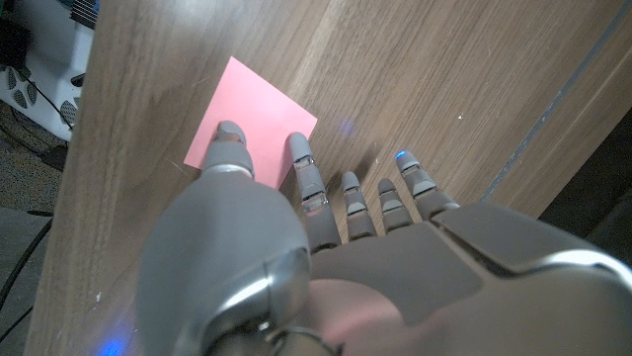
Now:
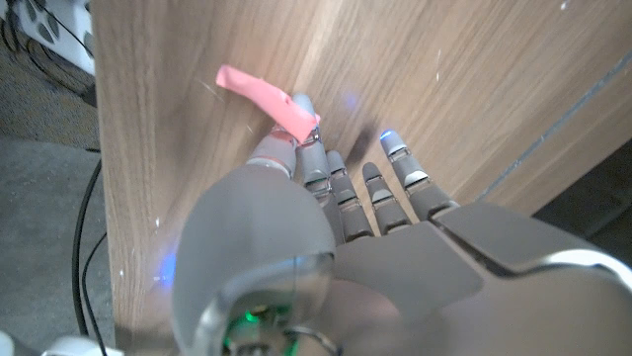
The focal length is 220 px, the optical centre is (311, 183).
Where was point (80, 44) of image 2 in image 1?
[55, 109]
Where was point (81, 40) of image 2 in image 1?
[58, 106]
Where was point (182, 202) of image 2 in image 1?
[131, 273]
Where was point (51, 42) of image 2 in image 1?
[24, 106]
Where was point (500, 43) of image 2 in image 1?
[420, 139]
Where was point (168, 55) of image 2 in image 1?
[142, 139]
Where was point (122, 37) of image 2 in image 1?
[103, 124]
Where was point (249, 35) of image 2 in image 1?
[217, 127]
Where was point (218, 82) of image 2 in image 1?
[186, 162]
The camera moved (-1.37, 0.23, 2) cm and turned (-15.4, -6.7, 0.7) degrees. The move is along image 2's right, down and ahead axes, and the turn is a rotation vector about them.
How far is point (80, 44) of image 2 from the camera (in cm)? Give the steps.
In image 1: (55, 109)
Lens distortion: small, but non-square pixels can throw off triangulation
Depth: about 55.8 cm
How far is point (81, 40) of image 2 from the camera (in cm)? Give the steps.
In image 1: (58, 106)
Lens distortion: small, but non-square pixels can throw off triangulation
Depth: about 53.7 cm
